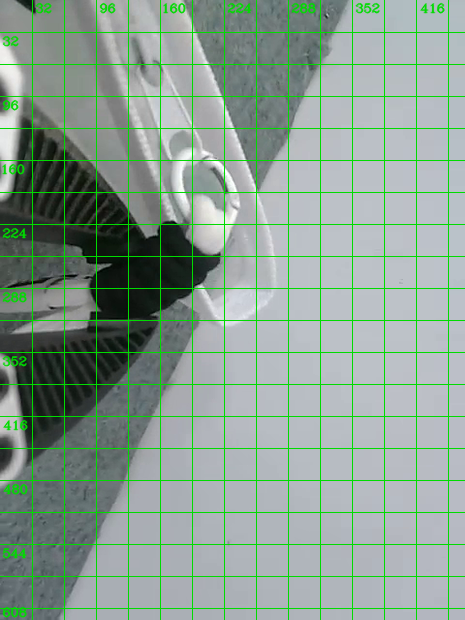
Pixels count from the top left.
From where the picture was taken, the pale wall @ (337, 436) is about 36 cm away.
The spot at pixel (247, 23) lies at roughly 41 cm from the camera.
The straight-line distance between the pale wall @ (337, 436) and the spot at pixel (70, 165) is 32 cm.
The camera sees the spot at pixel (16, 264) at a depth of 30 cm.
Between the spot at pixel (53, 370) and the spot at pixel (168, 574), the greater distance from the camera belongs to the spot at pixel (168, 574).
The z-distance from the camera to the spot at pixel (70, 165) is 9 cm.
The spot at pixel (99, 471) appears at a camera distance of 41 cm.
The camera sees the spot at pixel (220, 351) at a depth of 44 cm.
